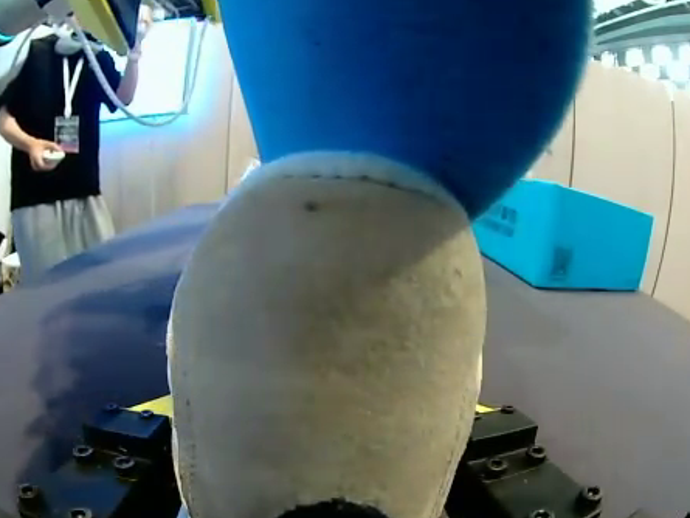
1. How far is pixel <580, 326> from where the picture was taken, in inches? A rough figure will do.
11
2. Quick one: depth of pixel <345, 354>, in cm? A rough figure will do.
5
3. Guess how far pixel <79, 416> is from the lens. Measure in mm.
113
